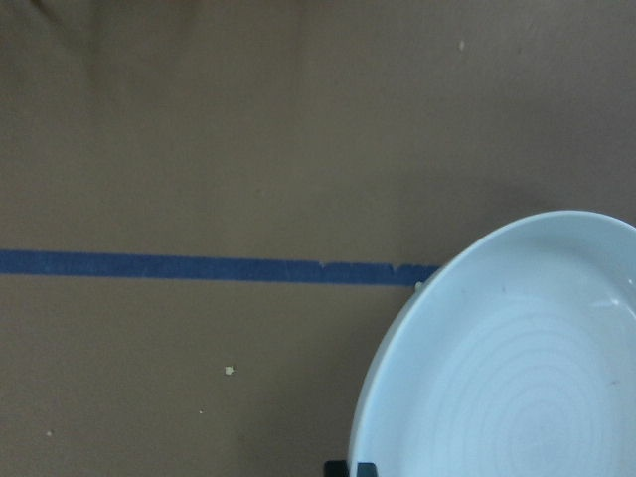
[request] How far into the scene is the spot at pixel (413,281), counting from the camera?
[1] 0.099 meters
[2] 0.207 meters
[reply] 2
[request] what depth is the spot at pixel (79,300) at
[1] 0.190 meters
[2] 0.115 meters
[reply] 1
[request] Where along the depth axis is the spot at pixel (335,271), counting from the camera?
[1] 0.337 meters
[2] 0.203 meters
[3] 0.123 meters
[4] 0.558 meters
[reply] 2
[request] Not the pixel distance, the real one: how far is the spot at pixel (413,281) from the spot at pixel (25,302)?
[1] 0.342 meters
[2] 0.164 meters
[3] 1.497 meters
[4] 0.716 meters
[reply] 2
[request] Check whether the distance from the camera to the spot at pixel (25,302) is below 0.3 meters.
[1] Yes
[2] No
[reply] 1
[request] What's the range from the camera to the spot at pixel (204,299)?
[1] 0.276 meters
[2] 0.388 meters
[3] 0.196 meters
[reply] 3
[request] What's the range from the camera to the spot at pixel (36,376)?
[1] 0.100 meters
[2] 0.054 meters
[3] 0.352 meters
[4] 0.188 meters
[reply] 4
